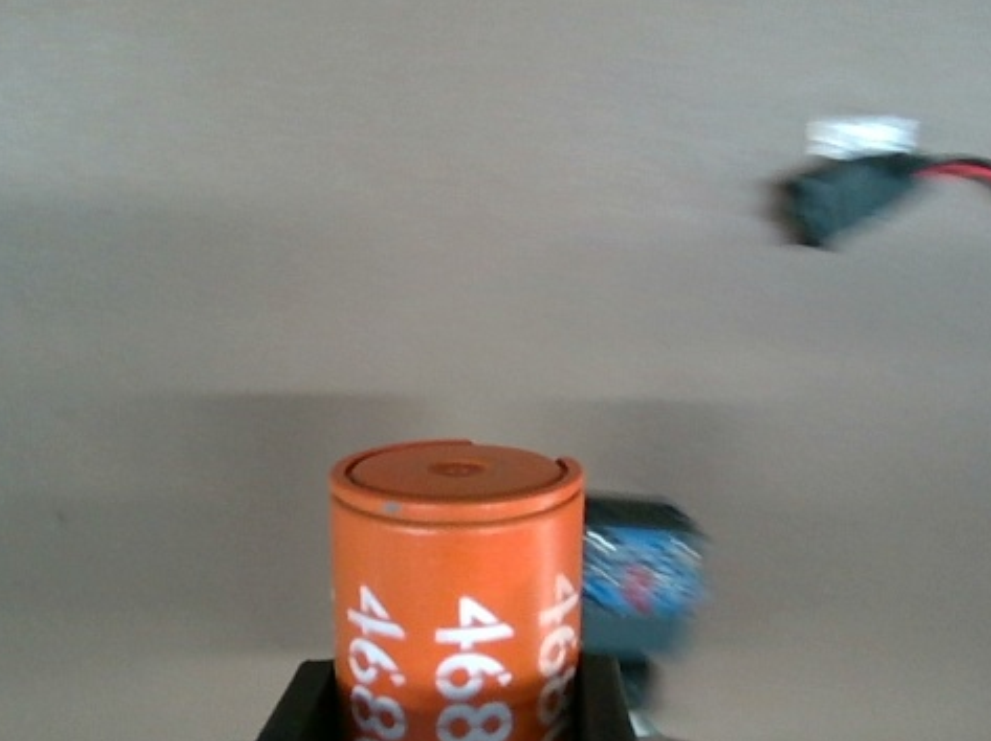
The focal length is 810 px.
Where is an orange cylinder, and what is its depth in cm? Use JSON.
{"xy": [453, 532], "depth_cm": 12.7}
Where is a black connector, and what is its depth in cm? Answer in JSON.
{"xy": [830, 197], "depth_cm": 22.2}
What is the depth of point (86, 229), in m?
0.214
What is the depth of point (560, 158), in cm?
22.3
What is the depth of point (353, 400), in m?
0.234
